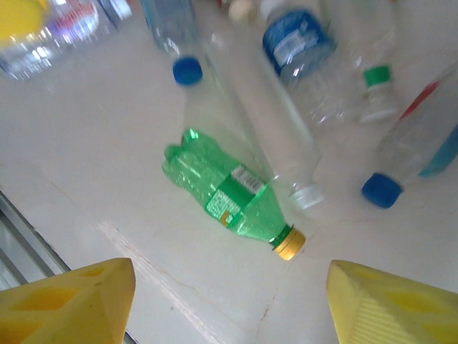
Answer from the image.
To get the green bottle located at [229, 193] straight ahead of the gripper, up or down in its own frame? In the tool frame, the vertical direction toward the green bottle located at [229, 193] is down.
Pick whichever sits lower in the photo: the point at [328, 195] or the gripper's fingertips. In the photo, the gripper's fingertips appear lower than the point at [328, 195].
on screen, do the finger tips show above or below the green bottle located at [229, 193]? The finger tips appear below the green bottle located at [229, 193] in the image.
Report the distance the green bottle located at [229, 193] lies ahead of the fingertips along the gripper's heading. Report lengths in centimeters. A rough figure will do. The green bottle located at [229, 193] is 15 cm ahead.
